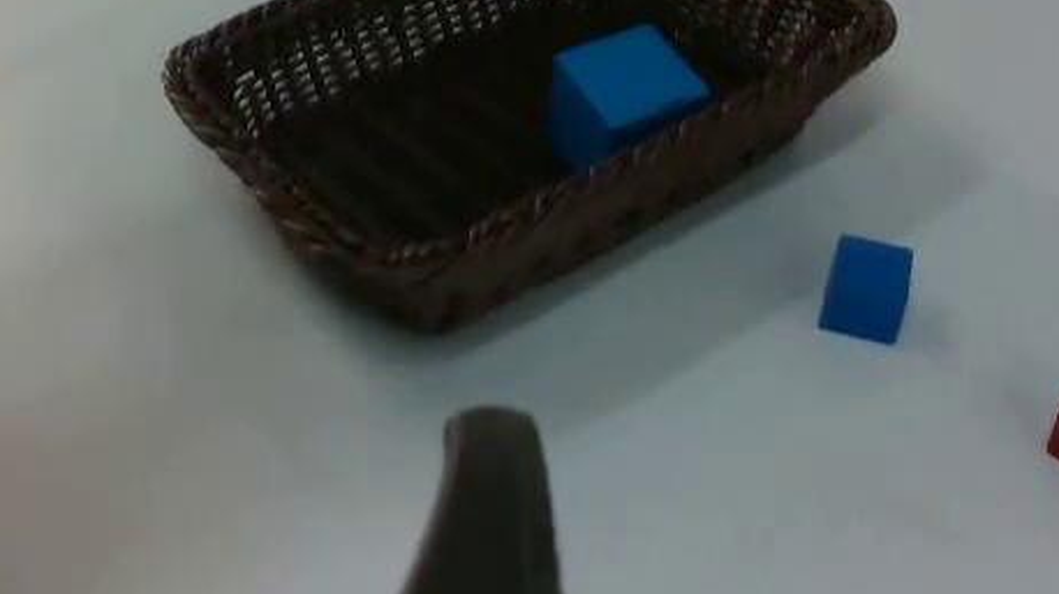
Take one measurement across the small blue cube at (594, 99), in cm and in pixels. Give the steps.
Physical size ≈ 6.5 cm
Endpoints: (548, 125), (678, 55)
Apparent size = √((678 - 548)² + (125 - 55)²) = 148 px
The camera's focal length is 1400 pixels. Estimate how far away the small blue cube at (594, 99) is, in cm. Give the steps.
Distance from the camera = focal length · physical size / apparent size = 1400 · 6.5 / 148 = 61.5 cm
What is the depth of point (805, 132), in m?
0.672
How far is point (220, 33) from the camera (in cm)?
63.6
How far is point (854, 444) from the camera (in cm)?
52.9
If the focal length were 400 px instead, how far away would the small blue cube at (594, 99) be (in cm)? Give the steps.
Distance from the camera = focal length · physical size / apparent size = 400 · 6.5 / 148 = 17.6 cm
